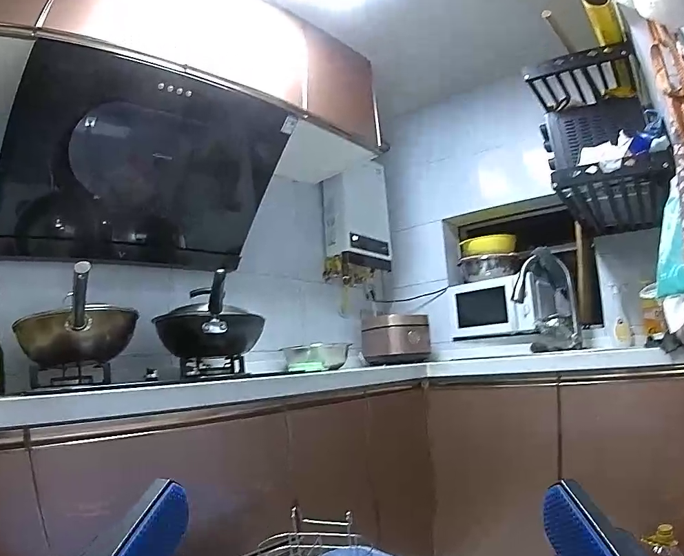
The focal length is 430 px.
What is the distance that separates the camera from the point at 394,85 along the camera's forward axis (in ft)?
6.64

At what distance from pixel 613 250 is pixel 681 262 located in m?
0.84

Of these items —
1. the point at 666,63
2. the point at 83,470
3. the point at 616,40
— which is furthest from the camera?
the point at 616,40

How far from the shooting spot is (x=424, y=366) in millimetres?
1342

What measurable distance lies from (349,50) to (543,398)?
5.078ft

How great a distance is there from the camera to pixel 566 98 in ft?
3.97

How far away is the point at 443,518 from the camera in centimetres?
122.8

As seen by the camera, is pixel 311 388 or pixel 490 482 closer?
pixel 311 388

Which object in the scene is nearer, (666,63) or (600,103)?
(666,63)

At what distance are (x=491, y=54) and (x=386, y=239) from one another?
1074mm

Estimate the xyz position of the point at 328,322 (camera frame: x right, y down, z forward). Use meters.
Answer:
(-0.061, 0.199, 1.878)

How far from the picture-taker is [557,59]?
1096 millimetres

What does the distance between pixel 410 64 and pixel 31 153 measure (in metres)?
1.64

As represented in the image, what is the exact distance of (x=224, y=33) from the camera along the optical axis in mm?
1171

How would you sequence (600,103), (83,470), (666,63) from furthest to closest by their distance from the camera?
(600,103) > (666,63) > (83,470)

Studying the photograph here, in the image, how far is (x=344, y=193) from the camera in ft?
6.22

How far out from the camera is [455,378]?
1281 mm

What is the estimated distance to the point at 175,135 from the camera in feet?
3.53

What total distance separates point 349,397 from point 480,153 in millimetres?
1428

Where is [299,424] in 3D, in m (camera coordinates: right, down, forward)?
(-0.101, 0.331, 0.924)

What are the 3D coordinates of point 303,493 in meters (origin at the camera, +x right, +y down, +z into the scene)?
(-0.096, 0.495, 0.889)

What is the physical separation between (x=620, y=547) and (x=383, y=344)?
67.62 inches

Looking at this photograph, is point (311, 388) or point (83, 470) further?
point (311, 388)
